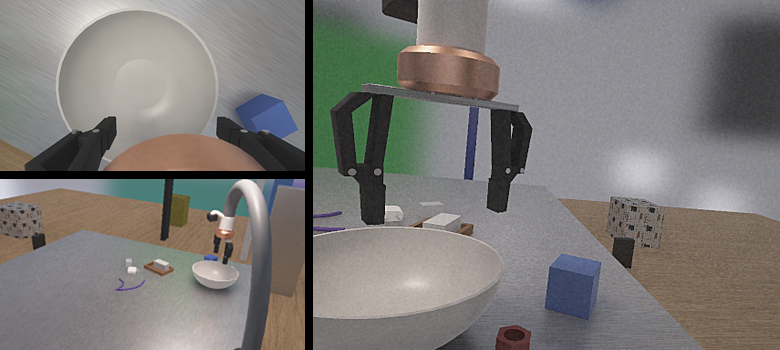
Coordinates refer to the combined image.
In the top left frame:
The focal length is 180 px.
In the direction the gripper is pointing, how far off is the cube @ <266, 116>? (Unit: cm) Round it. Counting only the direction the gripper points, the cube @ <266, 116> is ahead of the jaw tips by 6 cm.
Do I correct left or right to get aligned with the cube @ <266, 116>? To line up with the cube @ <266, 116>, the gripper must shift right.
